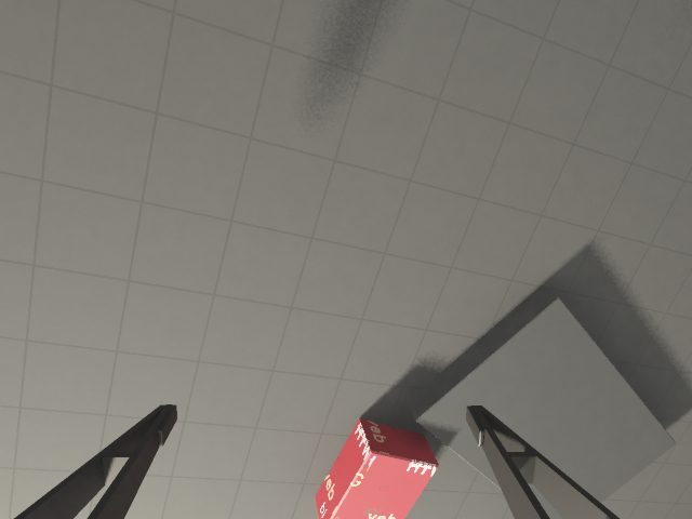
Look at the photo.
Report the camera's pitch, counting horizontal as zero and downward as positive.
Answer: 63°
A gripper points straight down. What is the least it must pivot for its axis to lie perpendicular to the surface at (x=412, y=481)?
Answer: 0°
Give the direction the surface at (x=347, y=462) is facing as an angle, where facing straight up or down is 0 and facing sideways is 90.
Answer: 90°
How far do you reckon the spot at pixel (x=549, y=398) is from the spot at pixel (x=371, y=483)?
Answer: 101mm
